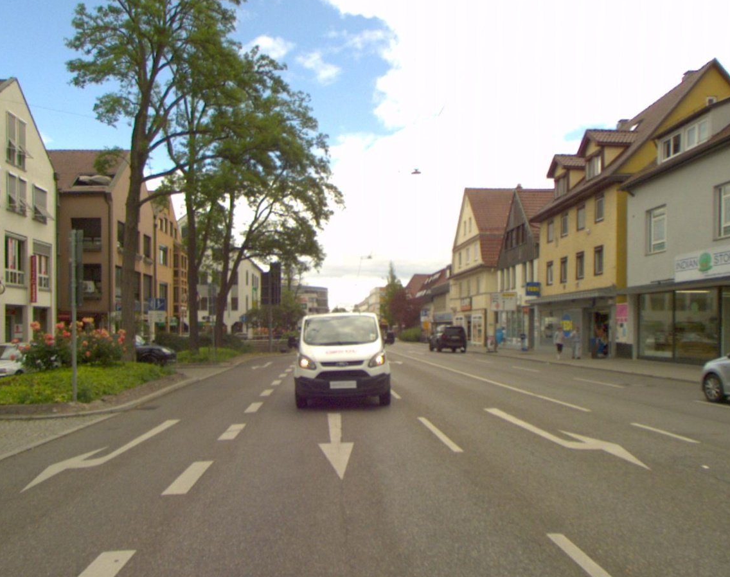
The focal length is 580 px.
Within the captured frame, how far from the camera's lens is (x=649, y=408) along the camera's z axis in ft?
36.8

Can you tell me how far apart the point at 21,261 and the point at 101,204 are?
885 centimetres

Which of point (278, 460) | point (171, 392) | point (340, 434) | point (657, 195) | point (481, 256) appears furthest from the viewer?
point (481, 256)

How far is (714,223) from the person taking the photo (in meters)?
22.3

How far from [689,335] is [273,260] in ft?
69.5

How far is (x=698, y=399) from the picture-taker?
1287cm

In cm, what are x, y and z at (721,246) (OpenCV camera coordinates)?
(1166, -130, 2033)

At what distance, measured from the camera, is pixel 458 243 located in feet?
209

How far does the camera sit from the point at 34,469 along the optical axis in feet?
24.1

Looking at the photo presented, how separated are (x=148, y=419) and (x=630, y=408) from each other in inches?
376

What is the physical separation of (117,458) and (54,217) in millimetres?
33436

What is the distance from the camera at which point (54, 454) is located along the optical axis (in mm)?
8225

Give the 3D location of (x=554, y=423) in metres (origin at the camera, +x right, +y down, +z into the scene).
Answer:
(3.02, 2.21, 9.50)

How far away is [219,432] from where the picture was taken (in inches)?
389

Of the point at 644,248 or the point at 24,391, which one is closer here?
the point at 24,391

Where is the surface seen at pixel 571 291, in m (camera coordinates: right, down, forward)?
(11.71, 0.30, 34.65)

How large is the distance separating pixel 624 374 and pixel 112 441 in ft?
54.7

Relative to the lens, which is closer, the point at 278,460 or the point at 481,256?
the point at 278,460

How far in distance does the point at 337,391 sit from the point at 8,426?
6351 millimetres

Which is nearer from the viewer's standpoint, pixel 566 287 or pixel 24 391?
pixel 24 391

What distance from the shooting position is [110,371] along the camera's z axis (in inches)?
623

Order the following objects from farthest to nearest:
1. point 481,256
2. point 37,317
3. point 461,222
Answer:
point 461,222 > point 481,256 > point 37,317

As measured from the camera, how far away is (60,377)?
1394 centimetres
